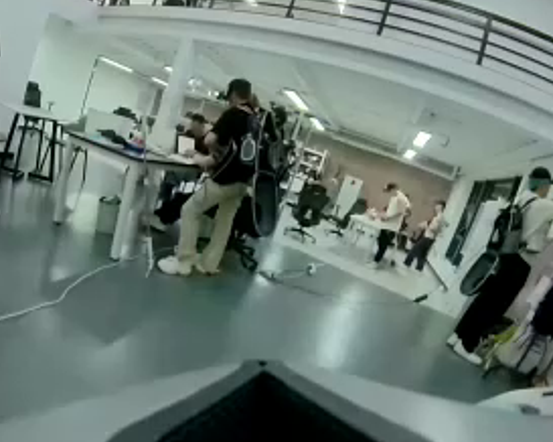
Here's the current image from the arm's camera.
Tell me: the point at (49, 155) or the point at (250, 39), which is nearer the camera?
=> The point at (49, 155).
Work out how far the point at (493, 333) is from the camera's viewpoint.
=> 2.39 meters.
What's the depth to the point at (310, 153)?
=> 4.53 meters.
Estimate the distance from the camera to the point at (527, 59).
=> 2.35 meters.
